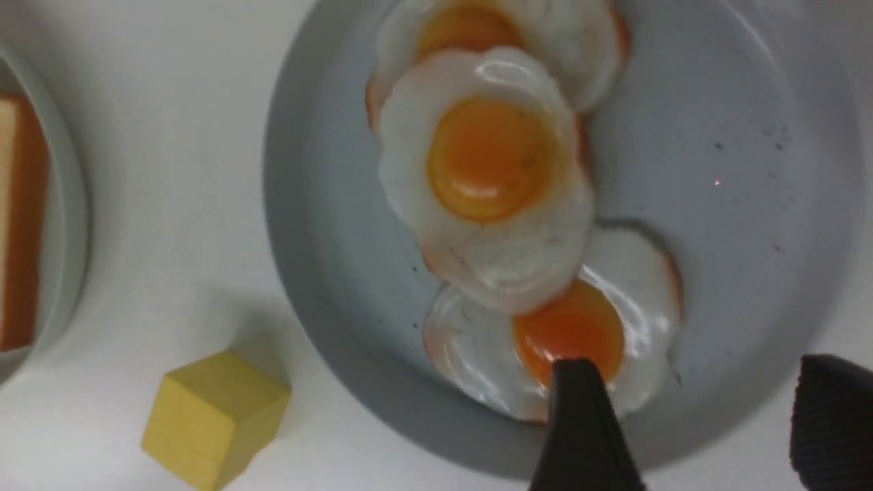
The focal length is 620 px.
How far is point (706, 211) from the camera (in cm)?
19.2
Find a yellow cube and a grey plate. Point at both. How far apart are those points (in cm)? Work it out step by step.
Yellow cube: at (219, 403), depth ≈ 22.5 cm
Grey plate: at (726, 128), depth ≈ 18.9 cm
Offset in the image plane ≈ 19.1 cm
Depth offset = 22.5 − 18.9 = 3.6 cm
Straight-line distance = √(offset in the image plane² + depth offset²) = √(19.1² + 3.6²) = 19.4 cm
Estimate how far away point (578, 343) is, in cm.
19.9
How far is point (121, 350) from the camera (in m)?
0.280
